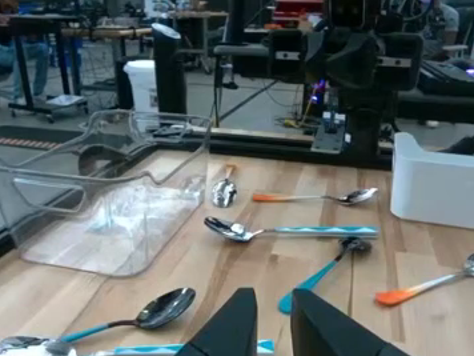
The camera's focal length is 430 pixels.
### Tell the distance of the fingers tips to the teal handle at column 325, row 271.
[A] 223 mm
[B] 332 mm
B

### which direction should the robot hand go, and how much, to face the teal-handled spoon at column 165, row 308 straight on
[A] right 69 mm, down 129 mm
[B] left 69 mm, down 129 mm
[C] right 69 mm, up 129 mm
[D] left 69 mm, up 129 mm
B

### Depth to the teal-handled spoon at column 165, row 308, please.
[A] 997 mm
[B] 361 mm
[C] 600 mm
[D] 1656 mm
B

